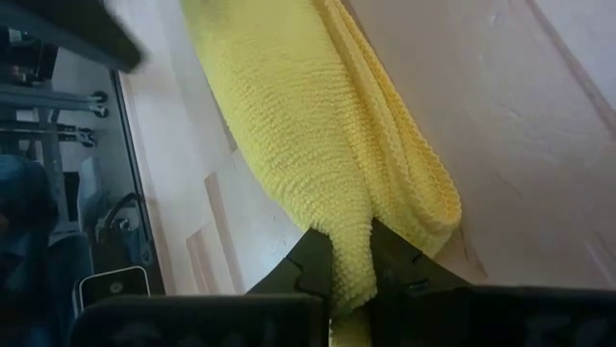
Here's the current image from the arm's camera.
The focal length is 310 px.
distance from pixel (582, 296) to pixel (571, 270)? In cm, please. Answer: ~6.0 centimeters
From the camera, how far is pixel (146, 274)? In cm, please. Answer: ~25.5 centimeters
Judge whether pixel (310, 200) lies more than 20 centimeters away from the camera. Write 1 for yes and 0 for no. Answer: 0
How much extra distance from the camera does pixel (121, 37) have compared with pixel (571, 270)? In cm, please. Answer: ~3.3 centimeters
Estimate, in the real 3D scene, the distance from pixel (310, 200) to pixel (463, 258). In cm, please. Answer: ~5.2 centimeters
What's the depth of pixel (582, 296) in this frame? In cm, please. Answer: ~3.5 centimeters
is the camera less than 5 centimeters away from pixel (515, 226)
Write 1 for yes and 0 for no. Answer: 0
